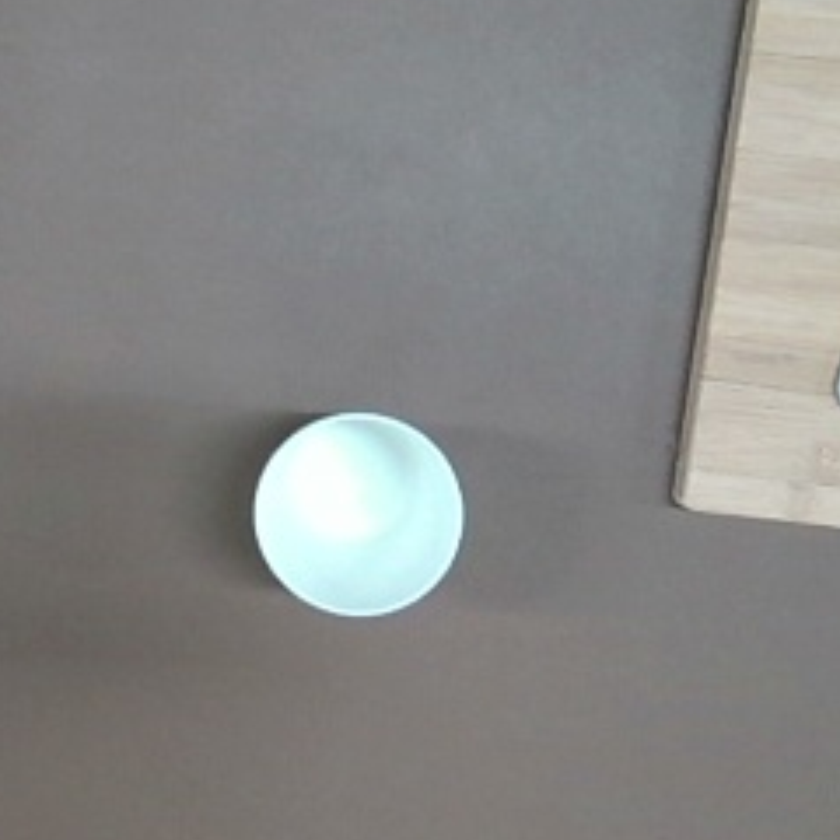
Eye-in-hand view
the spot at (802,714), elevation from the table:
0 mm
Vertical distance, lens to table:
575 mm
